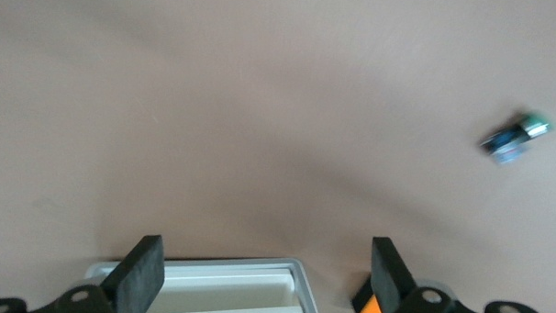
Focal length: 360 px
Need the left-right offset of the metal bolt @ [508, 311] wrt the fingertips.

7.0 centimeters to the right

